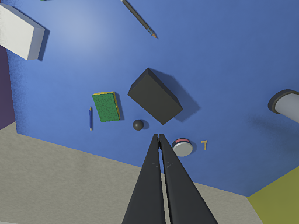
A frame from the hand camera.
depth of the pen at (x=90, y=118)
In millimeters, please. about 457 mm
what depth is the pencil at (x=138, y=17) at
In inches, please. about 12.1 in
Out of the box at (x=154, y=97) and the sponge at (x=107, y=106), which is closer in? the box
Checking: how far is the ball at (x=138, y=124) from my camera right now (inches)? about 17.2 in
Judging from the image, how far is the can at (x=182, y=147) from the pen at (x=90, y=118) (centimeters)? about 38.5 cm
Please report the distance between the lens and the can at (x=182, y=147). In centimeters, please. about 49.8 cm
